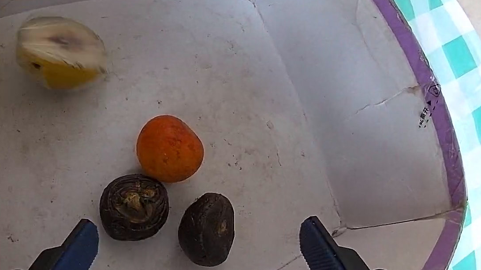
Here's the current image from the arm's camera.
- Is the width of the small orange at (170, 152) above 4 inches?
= no
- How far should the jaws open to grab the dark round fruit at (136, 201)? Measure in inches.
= 1.5
